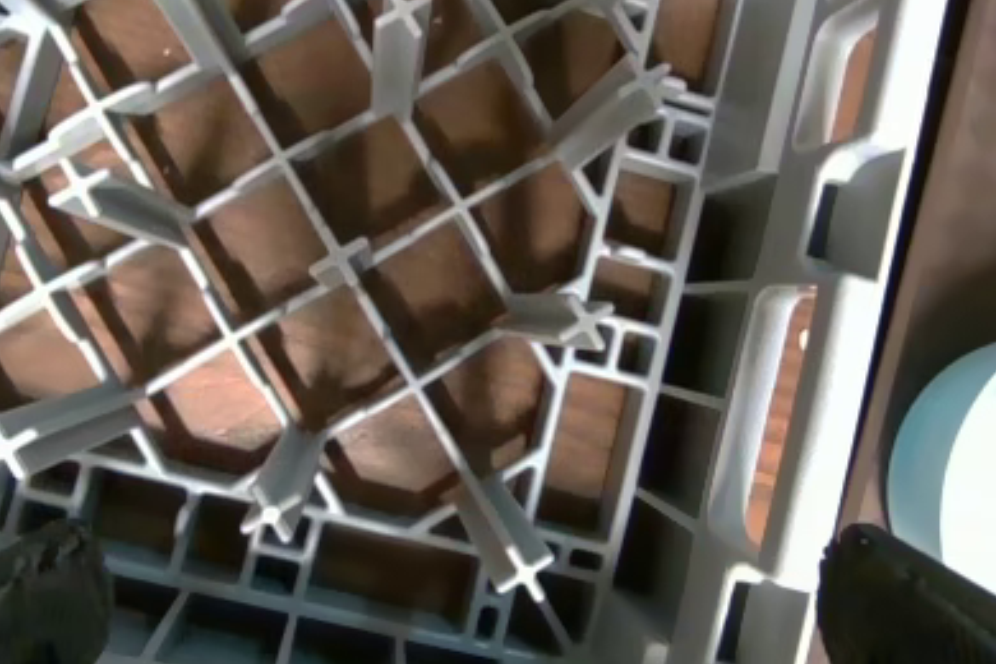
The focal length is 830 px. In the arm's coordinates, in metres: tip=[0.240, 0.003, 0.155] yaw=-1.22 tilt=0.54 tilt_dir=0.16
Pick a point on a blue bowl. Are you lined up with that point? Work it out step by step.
Blue bowl: at (987, 430)
Where the gripper would land: (393, 421)
Gap right in the picture: about 0.154 m
Gap up in the picture: about 0.003 m
Picture right, in the arm's axes = (cos(yaw), sin(yaw)) = (cos(-1.22), sin(-1.22)) = (0.344, -0.939)
Picture up, in the arm's axes = (-sin(yaw), cos(yaw)) = (0.939, 0.344)
Move = gap right * picture right + gap up * picture up = 0.154 * (0.344, -0.939) + 0.003 * (0.939, 0.344) = (0.056, -0.144) m
Target = tip + move = (0.240, 0.003) + (0.056, -0.144) = (0.296, -0.141) m
Distance to move = sqrt(0.056^2 + (-0.144)^2) = 0.155 m
Lined up (within 0.02 m)? 0.155 >= 0.02, so no
